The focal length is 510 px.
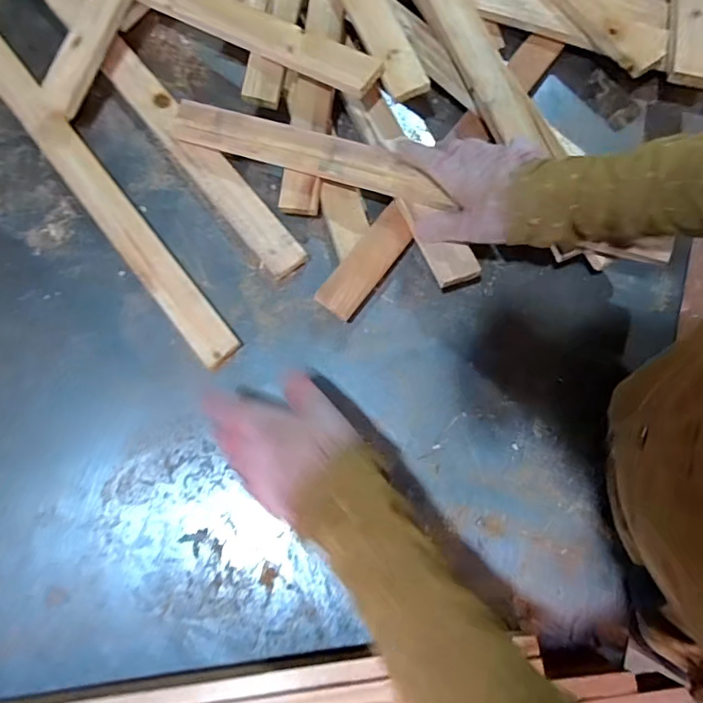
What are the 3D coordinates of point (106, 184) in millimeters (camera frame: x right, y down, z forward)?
(-264, -180, 538)

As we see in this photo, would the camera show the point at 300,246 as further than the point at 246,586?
Yes

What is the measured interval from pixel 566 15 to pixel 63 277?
0.621 meters

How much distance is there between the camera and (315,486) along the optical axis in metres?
0.354

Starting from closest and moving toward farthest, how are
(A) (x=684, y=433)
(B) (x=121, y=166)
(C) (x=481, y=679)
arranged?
(A) (x=684, y=433) < (C) (x=481, y=679) < (B) (x=121, y=166)

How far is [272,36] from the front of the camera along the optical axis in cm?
51.9

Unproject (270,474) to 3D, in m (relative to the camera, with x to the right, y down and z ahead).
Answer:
(-0.058, 0.089, 0.370)

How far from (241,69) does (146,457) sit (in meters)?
0.456

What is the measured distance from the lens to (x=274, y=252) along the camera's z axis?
52.5 cm

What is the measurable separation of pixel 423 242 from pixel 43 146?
423mm

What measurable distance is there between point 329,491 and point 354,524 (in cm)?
2.7

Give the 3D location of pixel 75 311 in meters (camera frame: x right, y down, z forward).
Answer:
(-0.283, -0.041, 0.514)

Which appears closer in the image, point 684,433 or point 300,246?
point 684,433

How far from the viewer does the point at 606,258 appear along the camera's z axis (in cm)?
50.3

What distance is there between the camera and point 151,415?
0.499 meters

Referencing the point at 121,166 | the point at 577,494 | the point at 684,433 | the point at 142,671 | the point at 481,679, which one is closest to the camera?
the point at 684,433

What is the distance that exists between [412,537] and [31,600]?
349mm

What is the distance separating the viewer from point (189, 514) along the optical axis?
47.7 cm

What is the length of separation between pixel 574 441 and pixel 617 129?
1.195ft

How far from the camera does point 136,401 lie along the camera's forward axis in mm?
500

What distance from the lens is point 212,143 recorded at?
0.532m

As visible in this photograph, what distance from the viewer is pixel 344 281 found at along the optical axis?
19.64 inches
